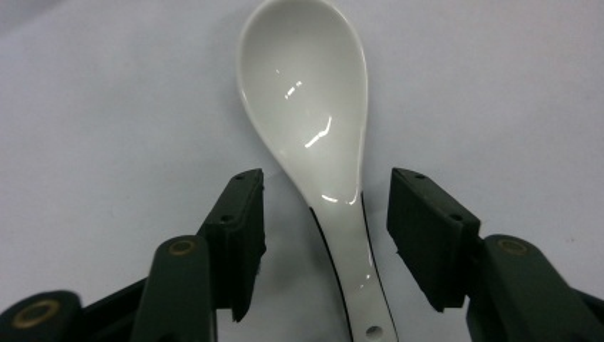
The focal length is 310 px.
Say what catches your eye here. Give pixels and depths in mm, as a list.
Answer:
- white ceramic spoon (314, 121): 95 mm

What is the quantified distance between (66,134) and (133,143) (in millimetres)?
25

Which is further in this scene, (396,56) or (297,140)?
(396,56)

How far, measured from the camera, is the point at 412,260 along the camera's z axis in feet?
0.272

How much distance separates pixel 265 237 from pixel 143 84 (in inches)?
2.92

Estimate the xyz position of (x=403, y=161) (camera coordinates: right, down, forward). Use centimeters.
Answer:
(4.0, -0.3, 11.9)

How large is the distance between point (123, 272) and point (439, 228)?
0.114m

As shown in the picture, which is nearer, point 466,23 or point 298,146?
point 298,146

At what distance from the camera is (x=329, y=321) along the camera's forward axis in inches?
4.74

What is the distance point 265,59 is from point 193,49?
3.9 centimetres

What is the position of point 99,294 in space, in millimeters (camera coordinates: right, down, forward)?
(-78, 48, 118)

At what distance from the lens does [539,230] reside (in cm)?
12.1

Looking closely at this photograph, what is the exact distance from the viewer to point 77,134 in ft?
0.380

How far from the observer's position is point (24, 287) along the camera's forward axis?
4.60 inches

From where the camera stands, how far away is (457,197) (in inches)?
4.72

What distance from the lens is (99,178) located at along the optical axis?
0.382 feet

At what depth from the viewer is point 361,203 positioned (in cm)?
9.7
